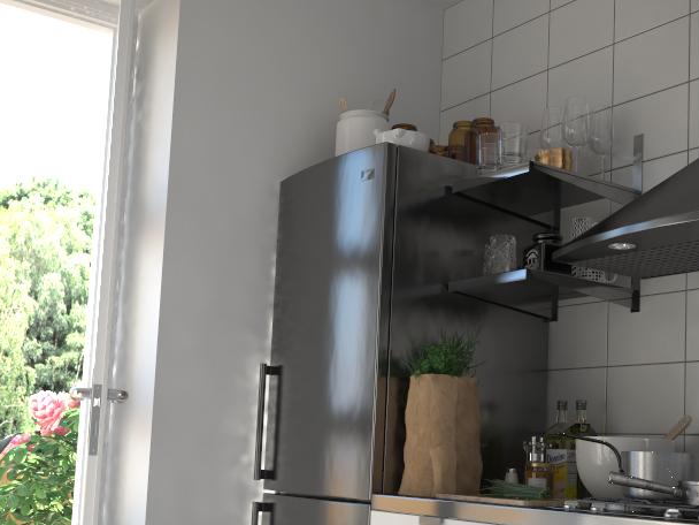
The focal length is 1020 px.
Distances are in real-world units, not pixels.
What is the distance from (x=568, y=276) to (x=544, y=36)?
1.00 meters

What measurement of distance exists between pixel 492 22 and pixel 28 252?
9349 millimetres

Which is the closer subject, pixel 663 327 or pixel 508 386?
pixel 663 327

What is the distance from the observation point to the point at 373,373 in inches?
108

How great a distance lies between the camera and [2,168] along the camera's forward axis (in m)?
12.0

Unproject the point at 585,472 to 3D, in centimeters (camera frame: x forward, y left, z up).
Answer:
(257, -60, -54)

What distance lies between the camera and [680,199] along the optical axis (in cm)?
229

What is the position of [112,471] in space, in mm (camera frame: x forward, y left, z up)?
(3155, 746, -655)

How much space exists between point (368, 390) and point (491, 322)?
0.47m

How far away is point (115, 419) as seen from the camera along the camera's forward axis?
3187 millimetres

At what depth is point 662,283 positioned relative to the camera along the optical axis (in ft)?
9.20

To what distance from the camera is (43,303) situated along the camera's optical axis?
38.9ft

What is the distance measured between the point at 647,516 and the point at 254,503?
1.40 metres

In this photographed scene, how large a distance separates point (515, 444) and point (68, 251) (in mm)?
9879

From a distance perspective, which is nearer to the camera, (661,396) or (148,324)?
(661,396)

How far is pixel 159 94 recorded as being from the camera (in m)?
3.24

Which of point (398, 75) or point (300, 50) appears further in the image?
point (398, 75)

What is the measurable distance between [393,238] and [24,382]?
973cm

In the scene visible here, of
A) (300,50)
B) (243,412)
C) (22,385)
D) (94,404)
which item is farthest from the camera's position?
(22,385)

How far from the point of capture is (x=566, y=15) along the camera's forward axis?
10.8ft

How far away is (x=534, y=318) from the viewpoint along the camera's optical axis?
10.1 feet

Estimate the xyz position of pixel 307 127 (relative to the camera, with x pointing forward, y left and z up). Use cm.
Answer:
(341, 14, 44)

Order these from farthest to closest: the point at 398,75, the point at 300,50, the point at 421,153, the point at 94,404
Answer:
the point at 398,75 → the point at 300,50 → the point at 421,153 → the point at 94,404
